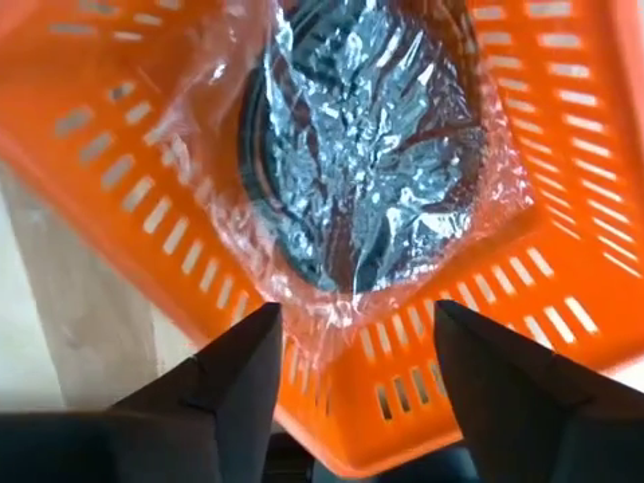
Prompt: Find the distance between the orange slotted basket at (584,228) and the camera.
Response: The orange slotted basket at (584,228) appears at a camera distance of 130 millimeters.

Prompt: The spot at pixel (44,58) vs the spot at pixel (554,273): is the first one farther from the camera?
Response: No.

Prompt: Estimate the distance between the camera and the spot at pixel (86,384).
Response: Seen from the camera, the spot at pixel (86,384) lies at a depth of 193 millimeters.

Prompt: Work out whether the spot at pixel (204,38) or the spot at pixel (35,263) is the more distant one.
Response: Ranking the spot at pixel (204,38) and the spot at pixel (35,263) by depth, the farther comes out as the spot at pixel (35,263).

Prompt: Quick one: depth of the spot at pixel (388,319)?
Response: The range from the camera to the spot at pixel (388,319) is 169 millimeters.

Prompt: Give me the depth of the spot at pixel (145,400).
Response: Relative to the camera, the spot at pixel (145,400) sits at a depth of 60 millimeters.

Prompt: How far is it from the orange slotted basket at (584,228) over to the spot at pixel (388,319)?
Response: The straight-line distance between the orange slotted basket at (584,228) and the spot at pixel (388,319) is 74 millimeters.

Prompt: How distant is the spot at pixel (86,384) from the spot at pixel (44,58)?
Response: The actual distance between the spot at pixel (44,58) and the spot at pixel (86,384) is close to 153 millimeters.

